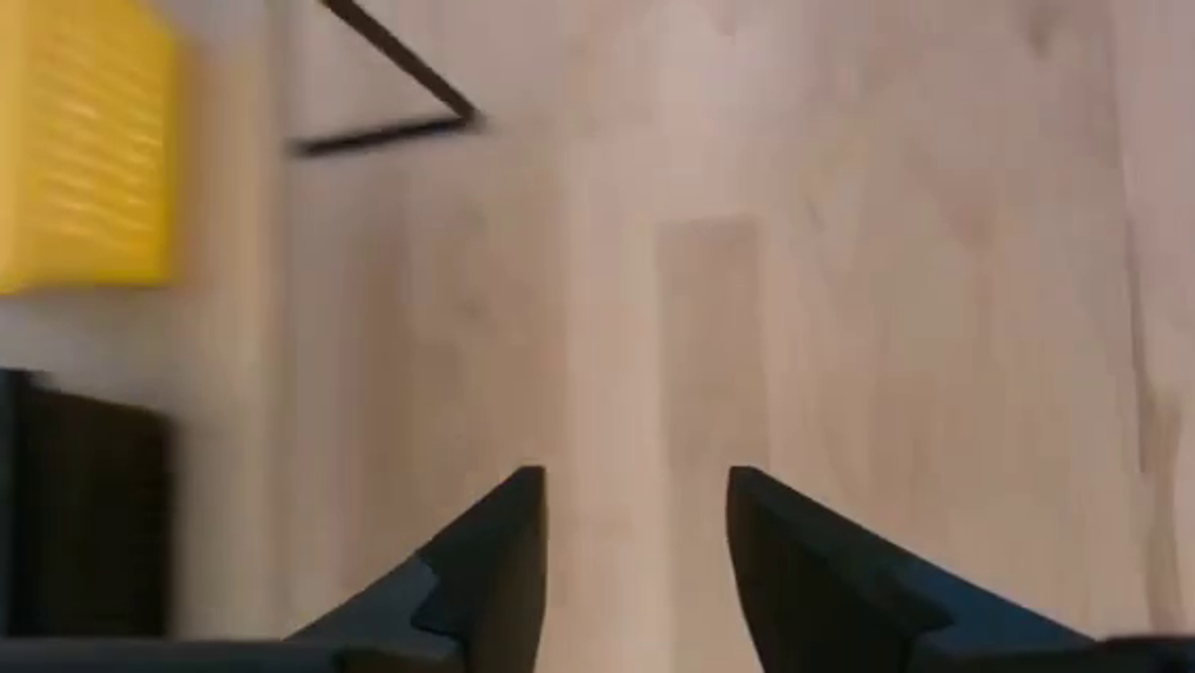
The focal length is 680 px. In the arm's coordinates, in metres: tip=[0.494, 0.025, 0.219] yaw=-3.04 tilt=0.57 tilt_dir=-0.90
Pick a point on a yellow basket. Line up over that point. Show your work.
Yellow basket: at (34, 81)
Where the gripper would land: (753, 482)
Error right in the picture ≈ -0.294 m
Error up in the picture ≈ 0.179 m
Picture right, in the arm's axes = (cos(yaw), sin(yaw)) = (cos(-3.04), sin(-3.04)) = (-0.995, -0.101)
Picture up, in the arm's axes = (-sin(yaw), cos(yaw)) = (0.101, -0.995)
Move = error right × picture right + error up × picture up = -0.294 × (-0.995, -0.101) + 0.179 × (0.101, -0.995) = (0.311, -0.148) m
Goal = tip + move = (0.494, 0.025) + (0.311, -0.148) = (0.805, -0.123) m
Distance to move = √(0.311² + (-0.148)²) = 0.344 m
Lined up to begin with (within 0.02 m)? 0.344 ≥ 0.02, so no
